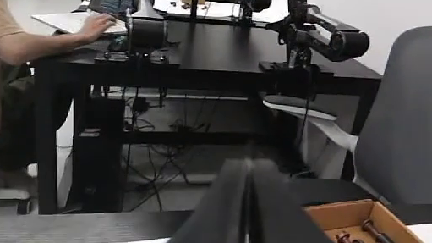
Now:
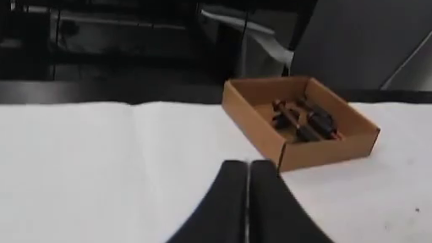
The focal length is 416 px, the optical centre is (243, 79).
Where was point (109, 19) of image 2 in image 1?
[177, 94]
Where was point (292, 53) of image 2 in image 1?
[356, 138]
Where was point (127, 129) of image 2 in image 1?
out of view
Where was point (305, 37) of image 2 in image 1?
[369, 125]
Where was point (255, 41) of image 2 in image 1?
[316, 127]
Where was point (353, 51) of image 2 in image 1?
[421, 145]
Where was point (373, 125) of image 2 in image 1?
out of view
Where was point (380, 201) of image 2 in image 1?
out of view
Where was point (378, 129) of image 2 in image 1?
out of view
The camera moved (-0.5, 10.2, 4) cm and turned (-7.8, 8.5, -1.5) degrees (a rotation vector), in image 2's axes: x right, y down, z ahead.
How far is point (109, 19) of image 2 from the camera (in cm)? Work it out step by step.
In image 1: (177, 94)
Lens distortion: small
Corrected for the turn = (177, 94) rotated by (7.8, -8.5, 1.5) degrees = (112, 34)
Disparity in y = 34 - 19 = 15 px
Pixels from centre = 34 - 79 = -45 px
Depth = (focal length * move down - pixels from centre * move ahead) / disparity = (416 * 10.2 - (-45) * 4) / 15 = (4243.2 - (-180)) / 15 = 4423.2 / 15 = 294.9 cm
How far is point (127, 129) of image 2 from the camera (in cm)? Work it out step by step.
In image 1: out of view, so can't triangulate
Depth ~ 49.0 cm
